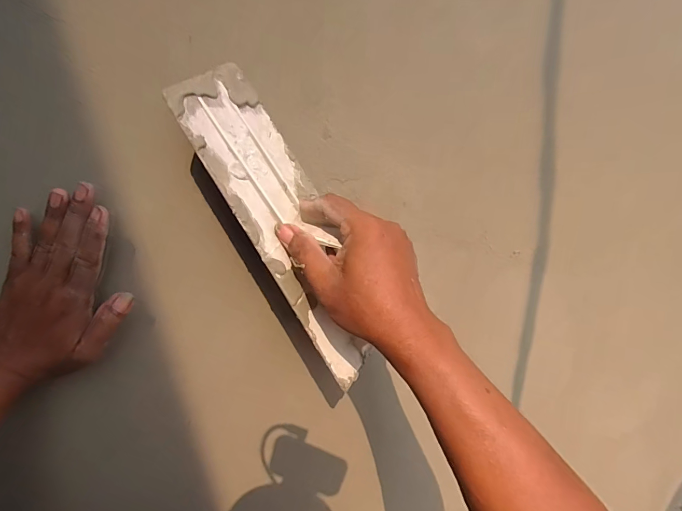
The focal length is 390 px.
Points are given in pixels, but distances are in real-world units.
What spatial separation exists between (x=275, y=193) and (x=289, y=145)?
2.09 inches

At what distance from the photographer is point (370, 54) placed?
1.189 ft

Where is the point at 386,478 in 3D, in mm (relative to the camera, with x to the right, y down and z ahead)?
(64, 329, 590)

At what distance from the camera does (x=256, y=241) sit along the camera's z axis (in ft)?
1.056

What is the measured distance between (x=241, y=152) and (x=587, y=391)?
0.585 meters

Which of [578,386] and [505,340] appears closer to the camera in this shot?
[505,340]

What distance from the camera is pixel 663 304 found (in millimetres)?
551

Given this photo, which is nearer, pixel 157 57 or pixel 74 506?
pixel 157 57

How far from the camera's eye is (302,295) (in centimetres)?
35.1

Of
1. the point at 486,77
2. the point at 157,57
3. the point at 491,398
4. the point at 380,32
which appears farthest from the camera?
the point at 486,77

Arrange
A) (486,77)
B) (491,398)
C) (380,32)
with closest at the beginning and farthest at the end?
(491,398) < (380,32) < (486,77)

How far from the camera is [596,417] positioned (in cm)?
62.1

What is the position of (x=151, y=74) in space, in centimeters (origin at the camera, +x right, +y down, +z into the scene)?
(-15.9, -15.1, 31.6)

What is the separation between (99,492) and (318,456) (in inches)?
11.18

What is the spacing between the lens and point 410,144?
0.404 m

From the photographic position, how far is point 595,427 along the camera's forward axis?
2.064 ft

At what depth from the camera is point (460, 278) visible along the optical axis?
462 millimetres

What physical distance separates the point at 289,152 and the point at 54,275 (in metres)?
0.238

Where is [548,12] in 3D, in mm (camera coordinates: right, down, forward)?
(190, -225, 381)

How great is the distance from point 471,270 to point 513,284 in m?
0.062

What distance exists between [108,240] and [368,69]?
0.283m

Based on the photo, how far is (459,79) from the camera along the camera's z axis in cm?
39.1
